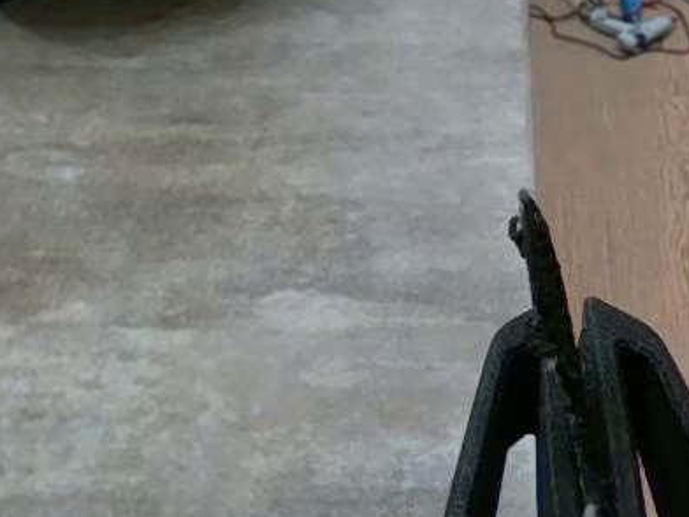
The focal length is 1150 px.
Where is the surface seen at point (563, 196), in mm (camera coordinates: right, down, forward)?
(328, -92, 1698)

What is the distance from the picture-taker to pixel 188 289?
160.6 cm

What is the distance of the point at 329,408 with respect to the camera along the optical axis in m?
1.431

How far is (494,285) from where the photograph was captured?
1.566 m

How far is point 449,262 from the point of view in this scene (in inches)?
63.19

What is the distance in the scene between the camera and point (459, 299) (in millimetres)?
1552

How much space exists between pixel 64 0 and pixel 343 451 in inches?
44.71

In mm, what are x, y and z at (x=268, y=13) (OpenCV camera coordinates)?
(-125, -423, 2090)

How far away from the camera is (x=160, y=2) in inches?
83.72

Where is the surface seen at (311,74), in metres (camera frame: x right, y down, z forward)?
(-0.046, -0.297, 1.944)

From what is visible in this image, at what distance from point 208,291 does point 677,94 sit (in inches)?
32.92

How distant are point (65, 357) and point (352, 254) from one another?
0.409 metres

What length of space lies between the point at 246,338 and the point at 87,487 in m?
0.287

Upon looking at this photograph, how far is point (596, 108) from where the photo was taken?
72.67 inches

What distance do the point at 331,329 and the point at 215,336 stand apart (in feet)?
0.500

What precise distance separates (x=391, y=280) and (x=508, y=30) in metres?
0.630

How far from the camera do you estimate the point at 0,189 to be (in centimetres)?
178.2

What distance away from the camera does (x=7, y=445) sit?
4.688 ft
